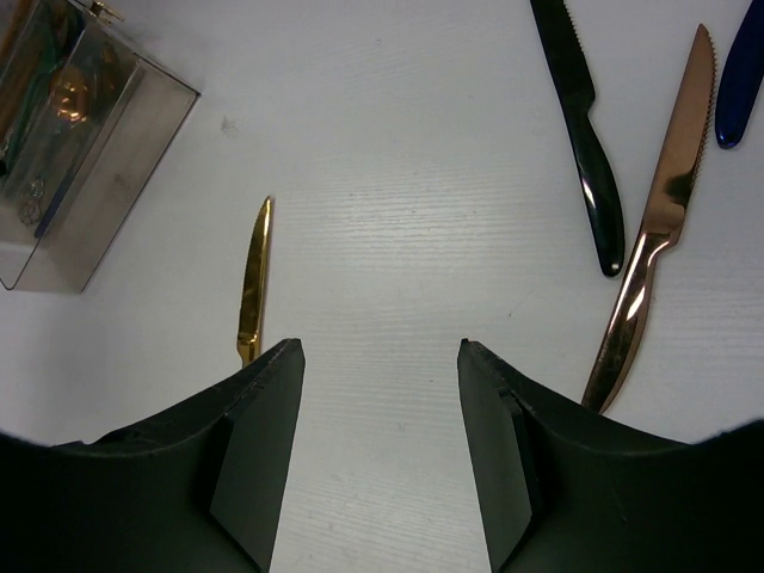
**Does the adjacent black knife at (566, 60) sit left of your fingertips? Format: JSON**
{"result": false}

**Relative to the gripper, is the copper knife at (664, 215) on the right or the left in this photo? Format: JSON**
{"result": "right"}

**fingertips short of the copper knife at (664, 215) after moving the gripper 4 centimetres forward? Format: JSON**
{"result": true}

